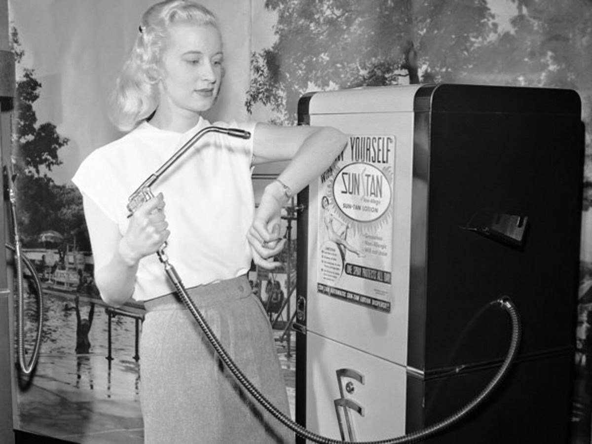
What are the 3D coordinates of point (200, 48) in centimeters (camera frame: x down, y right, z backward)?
(-38, -21, -177)

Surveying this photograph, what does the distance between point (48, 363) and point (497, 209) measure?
235 cm

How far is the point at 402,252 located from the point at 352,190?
238 mm

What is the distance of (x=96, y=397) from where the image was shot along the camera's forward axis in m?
3.43

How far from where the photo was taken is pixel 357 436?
206 centimetres

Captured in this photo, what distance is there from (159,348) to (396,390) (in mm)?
562

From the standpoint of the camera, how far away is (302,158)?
1.79 m

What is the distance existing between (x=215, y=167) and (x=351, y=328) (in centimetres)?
54

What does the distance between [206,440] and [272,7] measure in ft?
5.14

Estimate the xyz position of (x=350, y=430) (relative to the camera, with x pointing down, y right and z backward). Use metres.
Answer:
(0.53, 0.14, -2.08)

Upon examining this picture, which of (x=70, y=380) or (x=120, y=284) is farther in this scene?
(x=70, y=380)

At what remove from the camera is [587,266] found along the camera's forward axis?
225 cm

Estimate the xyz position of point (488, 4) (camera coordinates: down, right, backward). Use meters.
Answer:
(-0.62, 0.55, -2.32)

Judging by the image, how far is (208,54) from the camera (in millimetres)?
1782

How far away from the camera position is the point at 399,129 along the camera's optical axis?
183cm

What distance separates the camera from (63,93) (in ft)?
11.0

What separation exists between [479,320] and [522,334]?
12 centimetres

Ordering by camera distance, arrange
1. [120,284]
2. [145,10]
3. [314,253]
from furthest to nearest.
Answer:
[145,10]
[314,253]
[120,284]

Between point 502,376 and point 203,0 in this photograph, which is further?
point 203,0

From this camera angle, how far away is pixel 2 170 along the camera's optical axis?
2.75 meters

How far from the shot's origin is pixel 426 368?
5.97ft

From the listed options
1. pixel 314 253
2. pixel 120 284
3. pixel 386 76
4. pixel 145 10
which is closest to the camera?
pixel 120 284

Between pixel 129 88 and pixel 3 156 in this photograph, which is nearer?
pixel 129 88
